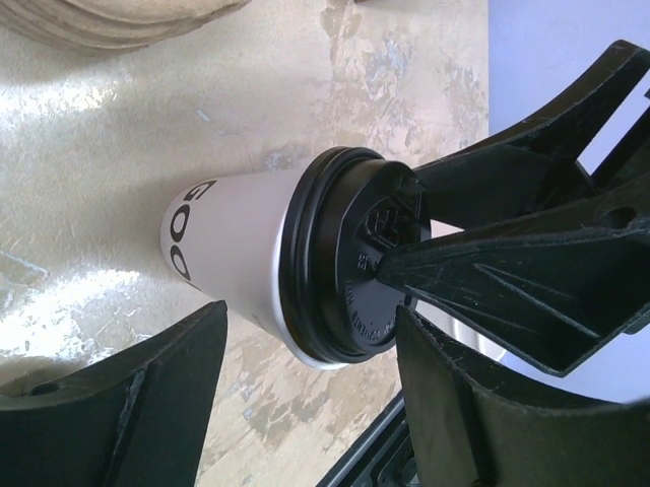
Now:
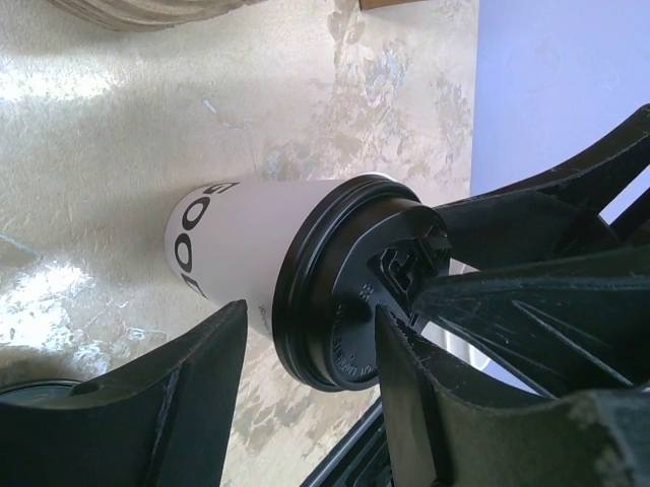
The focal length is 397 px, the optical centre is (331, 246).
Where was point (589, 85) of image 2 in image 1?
hidden
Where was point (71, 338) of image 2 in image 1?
[83, 347]
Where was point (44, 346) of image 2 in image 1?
[58, 355]
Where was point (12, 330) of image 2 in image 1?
[27, 342]
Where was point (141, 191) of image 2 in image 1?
[140, 204]
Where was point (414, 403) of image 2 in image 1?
on the gripper
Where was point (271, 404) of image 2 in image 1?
[287, 401]
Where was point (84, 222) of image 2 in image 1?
[87, 238]
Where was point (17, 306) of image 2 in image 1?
[30, 320]
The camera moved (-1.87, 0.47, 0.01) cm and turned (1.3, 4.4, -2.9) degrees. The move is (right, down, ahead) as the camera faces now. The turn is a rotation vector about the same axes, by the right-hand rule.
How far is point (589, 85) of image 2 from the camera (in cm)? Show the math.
In image 1: hidden, so can't triangulate
Estimated depth ≈ 49.7 cm
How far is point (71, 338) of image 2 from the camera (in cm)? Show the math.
In image 1: (83, 347)
Lens distortion: small
Without the rotation = (83, 347) rotated by (-1.3, -4.4, 2.9) degrees = (31, 348)
Disparity in x = 31 − 71 = -40 px
Pixels from centre = 31 − 331 = -300 px
Depth = (focal length × move right − pixels from centre × move ahead) ÷ disparity = (397 × (-1.87) − (-300) × 0.01) ÷ (-40) = (-742.39 − (-3)) ÷ (-40) = -739.39 ÷ (-40) = 18.5 cm
